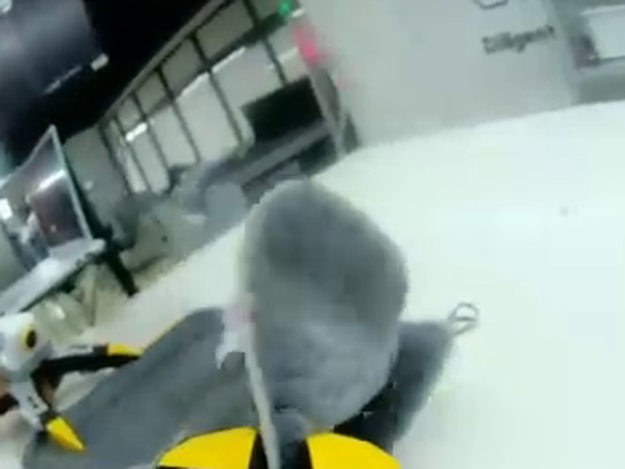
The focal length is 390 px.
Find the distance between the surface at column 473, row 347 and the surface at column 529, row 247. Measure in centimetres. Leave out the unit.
15.3
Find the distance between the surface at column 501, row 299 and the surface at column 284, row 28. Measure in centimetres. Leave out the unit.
378.0
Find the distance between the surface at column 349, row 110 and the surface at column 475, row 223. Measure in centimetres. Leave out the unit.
255.9
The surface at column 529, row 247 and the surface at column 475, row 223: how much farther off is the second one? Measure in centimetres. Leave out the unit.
10.0
